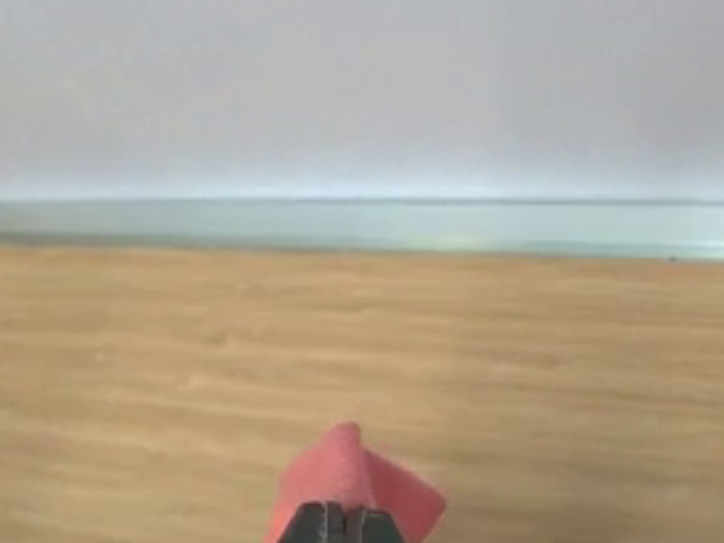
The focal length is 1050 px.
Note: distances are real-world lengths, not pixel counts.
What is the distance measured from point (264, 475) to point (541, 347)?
13.4 cm

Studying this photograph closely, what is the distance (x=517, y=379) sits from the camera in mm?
437

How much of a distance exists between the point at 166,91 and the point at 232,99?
3.2cm

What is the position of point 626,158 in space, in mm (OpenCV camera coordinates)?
(109, -46, 440)

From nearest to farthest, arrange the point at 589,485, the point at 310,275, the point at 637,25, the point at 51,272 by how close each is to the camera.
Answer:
the point at 637,25 < the point at 589,485 < the point at 310,275 < the point at 51,272

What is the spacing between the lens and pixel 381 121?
0.46 meters

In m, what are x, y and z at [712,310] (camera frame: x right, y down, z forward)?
(0.141, 0.016, 0.422)

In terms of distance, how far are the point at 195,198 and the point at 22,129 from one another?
0.309 feet

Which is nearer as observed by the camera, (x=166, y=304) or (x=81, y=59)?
(x=81, y=59)

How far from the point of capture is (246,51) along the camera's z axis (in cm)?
44.5

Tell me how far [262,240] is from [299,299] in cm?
4.9

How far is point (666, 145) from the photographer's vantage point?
1.398 ft

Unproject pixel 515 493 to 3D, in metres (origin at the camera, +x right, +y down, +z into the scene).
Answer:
(0.061, 0.089, 0.410)

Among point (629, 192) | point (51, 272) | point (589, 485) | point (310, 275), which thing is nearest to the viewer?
point (589, 485)

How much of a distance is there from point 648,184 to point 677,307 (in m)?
0.06

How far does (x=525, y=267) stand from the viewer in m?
0.46

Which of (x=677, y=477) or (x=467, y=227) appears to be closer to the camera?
(x=677, y=477)

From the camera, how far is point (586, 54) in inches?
15.42

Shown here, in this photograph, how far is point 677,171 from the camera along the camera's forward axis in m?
0.44

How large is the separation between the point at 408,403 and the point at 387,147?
0.12 metres

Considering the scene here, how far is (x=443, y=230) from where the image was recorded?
0.49 m

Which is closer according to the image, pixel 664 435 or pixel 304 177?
pixel 664 435

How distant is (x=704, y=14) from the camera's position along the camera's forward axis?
0.36 meters
